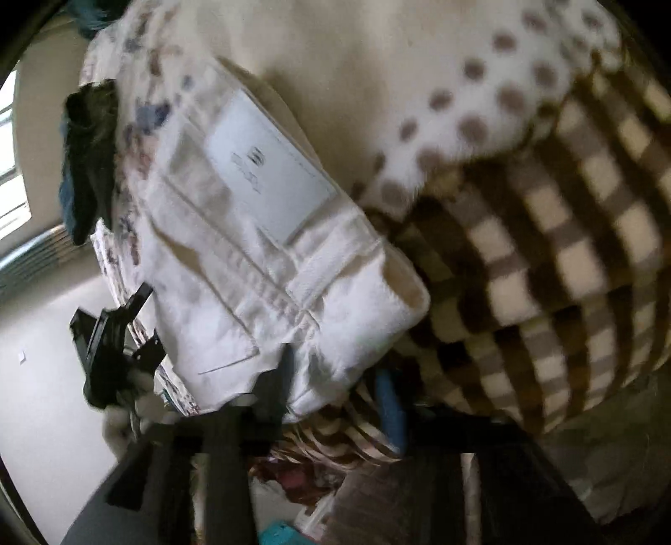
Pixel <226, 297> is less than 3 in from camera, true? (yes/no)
no
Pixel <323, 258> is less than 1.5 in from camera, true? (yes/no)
no
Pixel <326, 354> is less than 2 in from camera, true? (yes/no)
no
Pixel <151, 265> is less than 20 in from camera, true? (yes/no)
yes
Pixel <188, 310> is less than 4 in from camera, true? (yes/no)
no
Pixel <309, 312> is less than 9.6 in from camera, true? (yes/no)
yes
